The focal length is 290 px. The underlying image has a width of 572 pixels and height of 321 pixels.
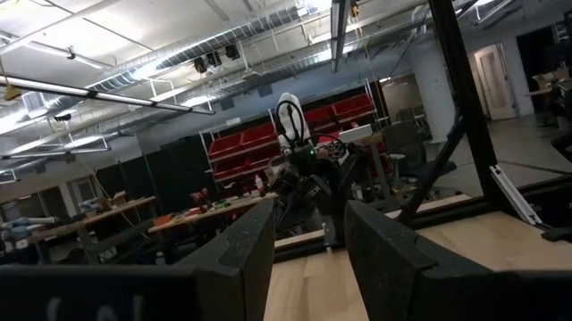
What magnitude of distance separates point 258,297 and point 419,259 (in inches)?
1.62

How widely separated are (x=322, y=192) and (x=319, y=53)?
4.684m

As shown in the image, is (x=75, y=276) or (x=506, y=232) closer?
(x=75, y=276)

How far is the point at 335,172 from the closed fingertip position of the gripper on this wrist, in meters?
0.604

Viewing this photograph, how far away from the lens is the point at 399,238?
72mm

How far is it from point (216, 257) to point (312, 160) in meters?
0.609

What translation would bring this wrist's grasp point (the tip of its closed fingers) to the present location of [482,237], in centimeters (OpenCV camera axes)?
(38.7, 13.4, 47.6)

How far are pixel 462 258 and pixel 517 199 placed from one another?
0.714 metres

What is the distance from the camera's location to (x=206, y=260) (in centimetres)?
6.2

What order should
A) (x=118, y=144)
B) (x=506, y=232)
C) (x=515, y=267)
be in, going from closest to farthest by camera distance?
(x=515, y=267), (x=506, y=232), (x=118, y=144)

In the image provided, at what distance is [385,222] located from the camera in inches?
3.25

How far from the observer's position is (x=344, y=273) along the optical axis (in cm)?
62.1

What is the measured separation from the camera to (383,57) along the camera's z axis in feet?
15.932

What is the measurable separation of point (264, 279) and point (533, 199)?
804 millimetres

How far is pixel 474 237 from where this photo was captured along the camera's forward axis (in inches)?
23.47

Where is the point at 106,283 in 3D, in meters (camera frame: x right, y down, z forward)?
(-0.022, 0.015, 0.034)

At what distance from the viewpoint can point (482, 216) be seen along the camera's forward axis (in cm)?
68.1

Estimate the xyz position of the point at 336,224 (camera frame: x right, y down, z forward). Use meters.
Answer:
(0.128, 0.162, 0.765)

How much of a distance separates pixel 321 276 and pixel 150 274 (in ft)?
2.144

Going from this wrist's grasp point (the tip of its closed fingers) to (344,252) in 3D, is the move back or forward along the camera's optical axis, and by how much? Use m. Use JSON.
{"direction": "forward", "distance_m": 0.618}

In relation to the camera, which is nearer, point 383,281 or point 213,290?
point 213,290

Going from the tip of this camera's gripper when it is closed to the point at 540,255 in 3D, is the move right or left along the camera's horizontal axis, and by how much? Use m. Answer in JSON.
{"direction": "right", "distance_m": 0.404}

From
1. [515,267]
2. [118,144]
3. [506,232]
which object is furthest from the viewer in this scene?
[118,144]

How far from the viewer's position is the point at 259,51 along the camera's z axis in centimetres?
468.9

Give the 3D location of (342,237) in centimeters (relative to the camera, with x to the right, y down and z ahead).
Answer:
(14.3, 19.6, 75.8)

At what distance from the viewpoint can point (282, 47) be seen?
469.2 cm

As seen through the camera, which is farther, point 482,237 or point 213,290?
point 482,237
